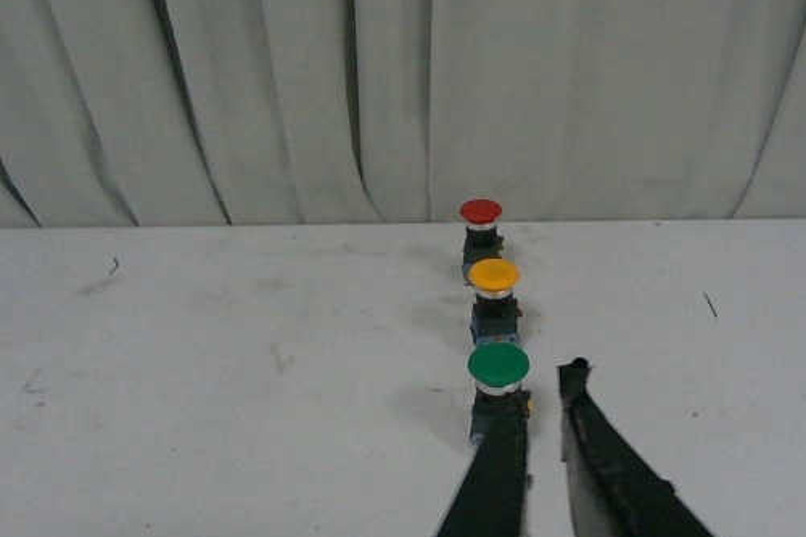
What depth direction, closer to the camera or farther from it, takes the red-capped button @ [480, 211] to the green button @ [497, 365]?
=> Closer.
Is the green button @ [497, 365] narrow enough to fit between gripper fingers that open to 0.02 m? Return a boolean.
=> False
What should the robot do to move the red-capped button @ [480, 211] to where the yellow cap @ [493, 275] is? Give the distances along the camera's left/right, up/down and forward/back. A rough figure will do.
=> Right 0.01 m; down 0.06 m; back 0.10 m.
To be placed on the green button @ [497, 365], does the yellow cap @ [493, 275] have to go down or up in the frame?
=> Down.
